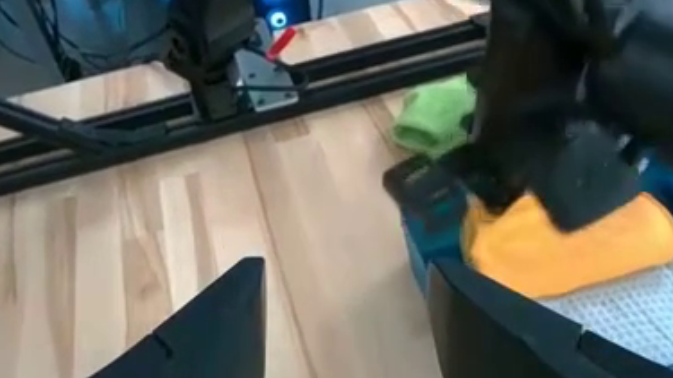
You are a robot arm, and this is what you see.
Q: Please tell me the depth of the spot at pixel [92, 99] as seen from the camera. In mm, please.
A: I'd estimate 723 millimetres.
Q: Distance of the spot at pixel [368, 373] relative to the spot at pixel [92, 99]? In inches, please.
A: Somewhere around 19.8 inches.
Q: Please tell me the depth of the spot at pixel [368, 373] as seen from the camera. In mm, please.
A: 448 millimetres.
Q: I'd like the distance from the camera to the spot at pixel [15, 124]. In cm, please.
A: Roughly 56.7 centimetres.
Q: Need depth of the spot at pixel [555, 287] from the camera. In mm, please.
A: Looks like 443 millimetres.
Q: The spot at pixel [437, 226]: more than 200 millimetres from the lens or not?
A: yes
